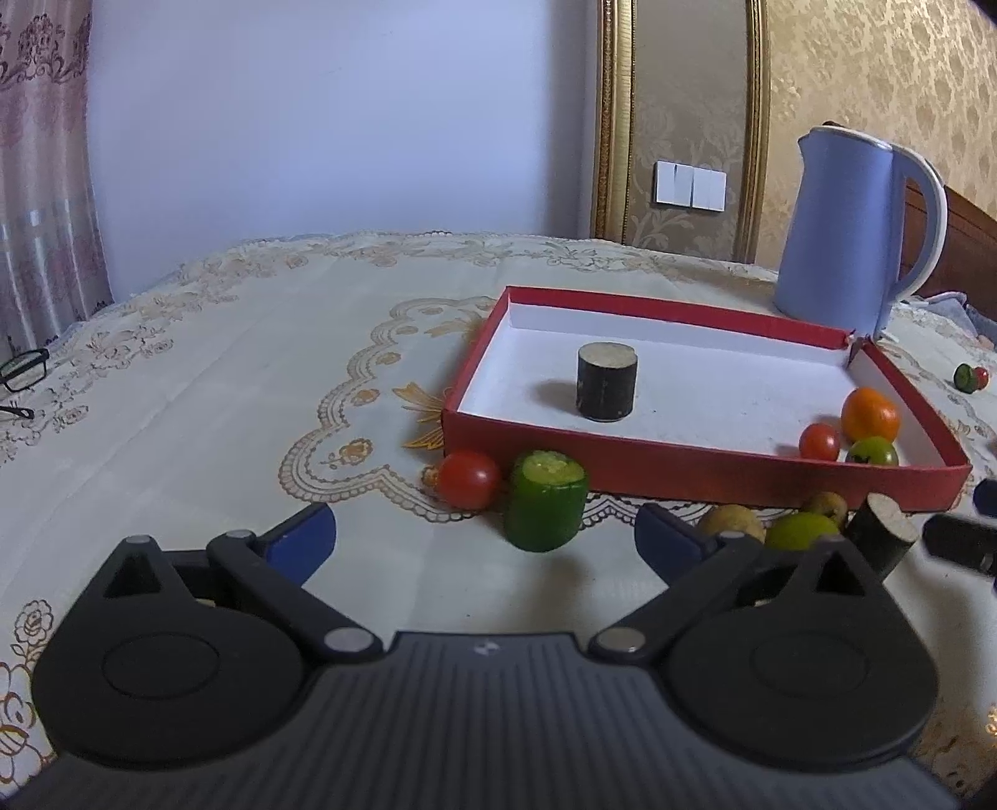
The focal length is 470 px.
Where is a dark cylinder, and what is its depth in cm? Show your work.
Position in the image: (605, 381)
Opposite edges: (604, 422), (608, 341)
Span in pixels = √((608 − 604)² + (422 − 341)²) = 81 px
True span ≈ 4.5 cm
Depth = focal length × true span / span in pixels = 470 × 4.5 / 81 = 26.1 cm
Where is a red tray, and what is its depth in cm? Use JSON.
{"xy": [697, 470], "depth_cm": 18.9}
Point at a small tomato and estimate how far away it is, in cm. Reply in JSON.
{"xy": [819, 440], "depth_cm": 20.7}
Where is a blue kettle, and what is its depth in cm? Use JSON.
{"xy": [863, 227], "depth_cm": 33.8}
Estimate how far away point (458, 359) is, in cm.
31.7
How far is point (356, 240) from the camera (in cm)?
65.0
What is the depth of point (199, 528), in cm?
17.5
